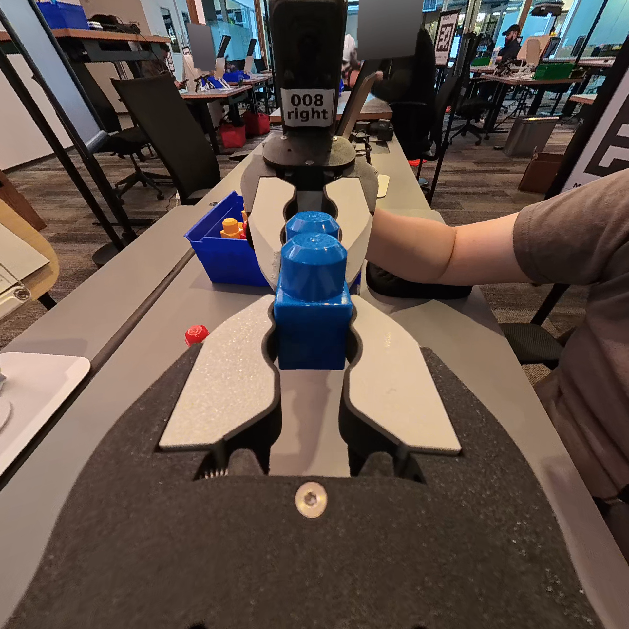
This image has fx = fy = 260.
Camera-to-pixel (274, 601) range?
About 3.8 cm.
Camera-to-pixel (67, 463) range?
About 28.3 cm.
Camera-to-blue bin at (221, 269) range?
About 47.6 cm.
